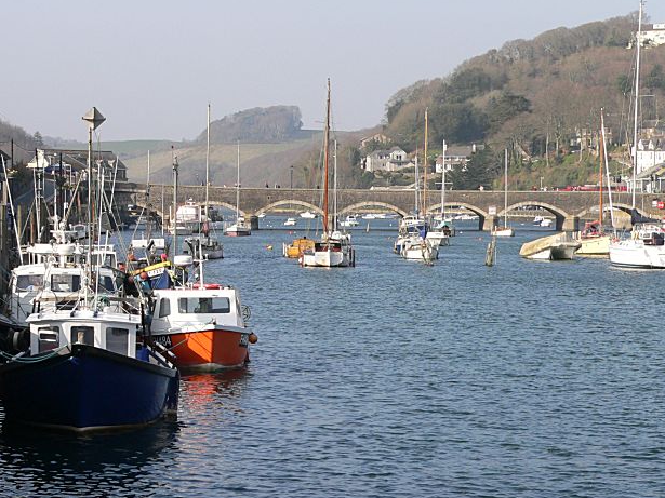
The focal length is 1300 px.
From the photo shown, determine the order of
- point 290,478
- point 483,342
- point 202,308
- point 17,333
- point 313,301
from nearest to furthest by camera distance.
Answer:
point 290,478 < point 17,333 < point 202,308 < point 483,342 < point 313,301

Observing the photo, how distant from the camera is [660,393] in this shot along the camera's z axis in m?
43.7

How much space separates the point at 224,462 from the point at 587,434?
10.6 m

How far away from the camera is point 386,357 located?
53050mm

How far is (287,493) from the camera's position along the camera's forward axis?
94.7 feet

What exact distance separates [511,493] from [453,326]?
36.4 meters

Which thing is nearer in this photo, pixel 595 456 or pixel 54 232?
pixel 595 456

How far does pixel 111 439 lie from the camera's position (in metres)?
33.4

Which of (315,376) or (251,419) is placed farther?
(315,376)

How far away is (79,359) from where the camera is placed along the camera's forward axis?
3203 centimetres

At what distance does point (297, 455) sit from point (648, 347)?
95.3 ft

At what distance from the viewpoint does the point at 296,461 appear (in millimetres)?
32035

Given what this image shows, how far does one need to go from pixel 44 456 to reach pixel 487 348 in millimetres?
28365

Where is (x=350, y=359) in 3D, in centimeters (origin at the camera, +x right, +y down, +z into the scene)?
(74, 442, 5201)

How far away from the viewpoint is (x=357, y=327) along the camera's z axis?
64214 millimetres

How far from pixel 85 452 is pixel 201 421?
5.69 meters

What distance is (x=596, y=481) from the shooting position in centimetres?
3036

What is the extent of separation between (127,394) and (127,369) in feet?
2.77

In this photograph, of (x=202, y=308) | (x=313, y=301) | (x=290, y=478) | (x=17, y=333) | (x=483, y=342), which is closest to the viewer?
(x=290, y=478)

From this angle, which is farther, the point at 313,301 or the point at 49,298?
the point at 313,301

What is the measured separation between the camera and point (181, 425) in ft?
120

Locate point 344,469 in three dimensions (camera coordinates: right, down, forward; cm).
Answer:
(29, 531, 3120)

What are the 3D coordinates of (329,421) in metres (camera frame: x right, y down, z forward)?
(-0.09, 4.99, 37.41)
